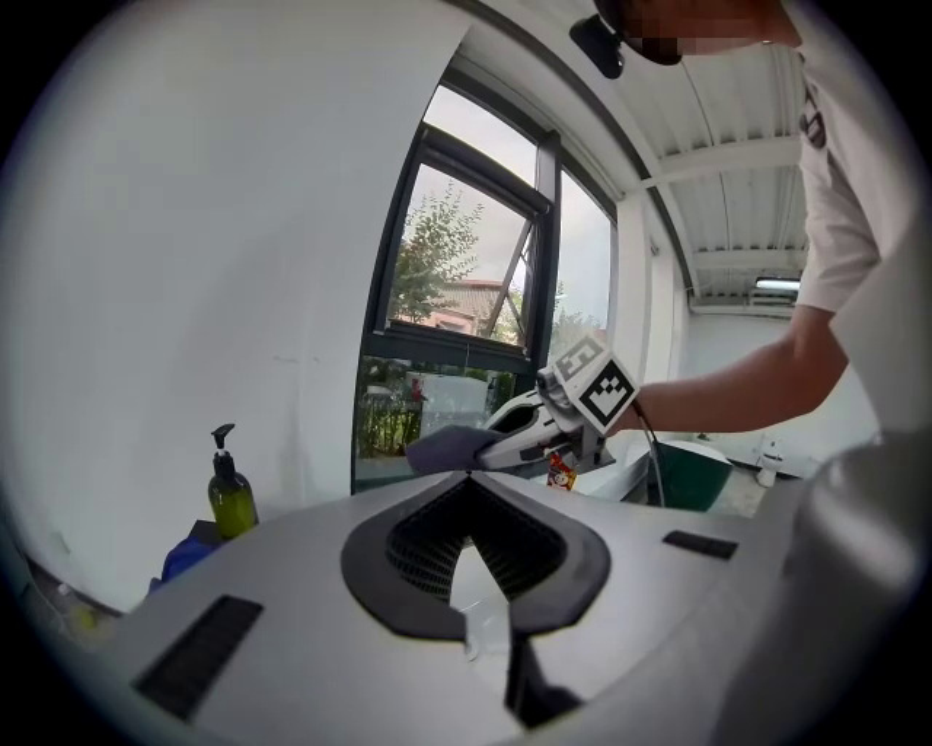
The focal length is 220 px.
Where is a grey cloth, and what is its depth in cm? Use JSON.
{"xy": [452, 449], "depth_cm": 24.1}
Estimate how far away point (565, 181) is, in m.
1.22
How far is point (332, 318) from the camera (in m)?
0.35
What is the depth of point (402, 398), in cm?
84.8
